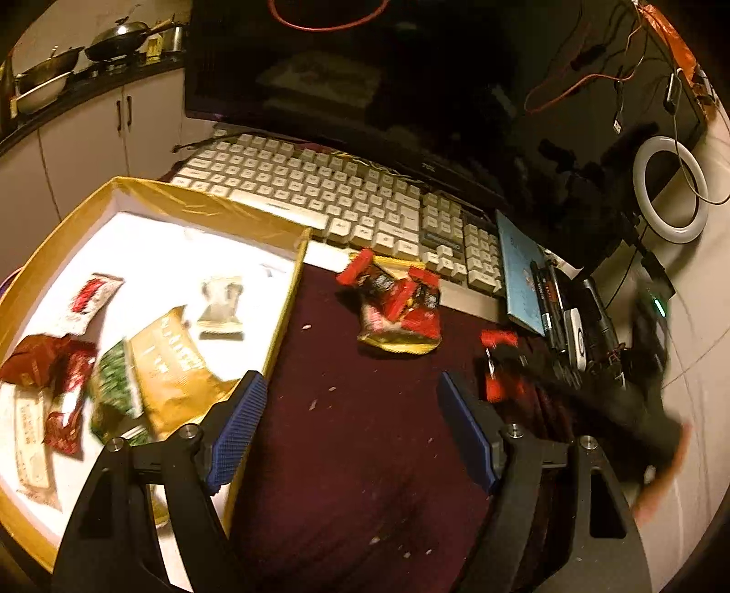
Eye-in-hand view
1. Looking at this photo, what's the depth of the cloth near 365,456? A rough figure will do. Say it as you would aloud.
One hundred seventy-two millimetres.
2. distance from camera to the gold bag near 169,365? A rough figure will do. Say it as you would aloud.
One hundred thirty-seven millimetres.
3. How far do you reckon the white keyboard near 328,196 is from point 200,355? A rough figure will do. Say it as you would aloud.
Two hundred thirteen millimetres.
4. Camera distance of the white keyboard near 328,196? A rough figure will do. Say it as you would aloud.
Two hundred ninety-one millimetres.
5. How far is the dark monitor near 411,82 from me, looking through this camera? A rough figure will do. Say it as you would aloud.
Two hundred forty-five millimetres.
6. What's the camera's distance to point 200,355? A rough figure will do. Say it as you would aloud.
One hundred forty-nine millimetres.
7. camera to point 188,215 distance pls
A rough figure will do. Say it as you would aloud.
Two hundred thirty-two millimetres.
8. Find the distance between point 386,384 and the camera. A rough figure will do. Say it as you would aloud.
Two hundred thirteen millimetres.
